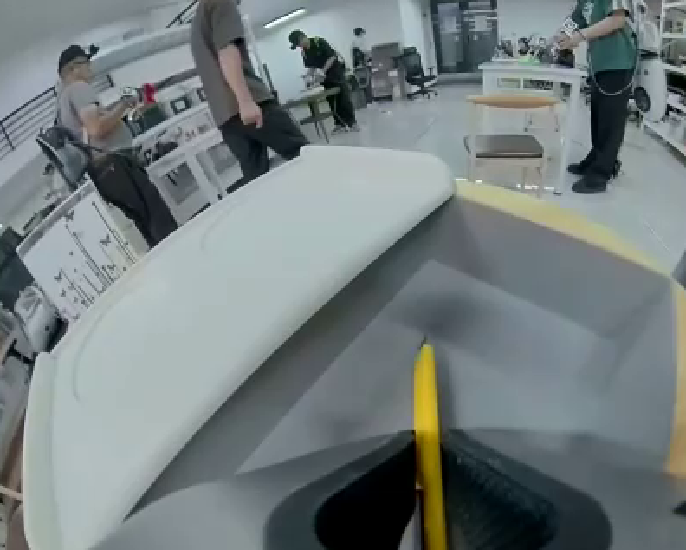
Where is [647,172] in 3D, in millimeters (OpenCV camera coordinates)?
(2589, -1071, 1281)

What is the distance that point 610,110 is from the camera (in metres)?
0.963

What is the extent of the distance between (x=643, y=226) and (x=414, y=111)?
402.6 centimetres

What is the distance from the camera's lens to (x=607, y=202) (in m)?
1.172

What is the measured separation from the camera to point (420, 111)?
13.102 feet

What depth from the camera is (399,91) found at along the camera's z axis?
17.188 ft

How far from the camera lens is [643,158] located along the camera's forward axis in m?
1.446

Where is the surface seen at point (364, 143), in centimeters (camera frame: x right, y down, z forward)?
(20.7, -167.5, 323.6)

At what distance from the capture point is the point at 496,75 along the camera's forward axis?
1.150 m

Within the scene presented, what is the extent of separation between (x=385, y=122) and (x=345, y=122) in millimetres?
613

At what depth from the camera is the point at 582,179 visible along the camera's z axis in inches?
51.61

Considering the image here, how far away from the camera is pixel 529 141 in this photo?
1.090m

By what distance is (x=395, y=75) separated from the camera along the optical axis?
199.41 inches

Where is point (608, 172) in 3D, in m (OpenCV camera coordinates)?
(1.774, -0.812, 1.184)
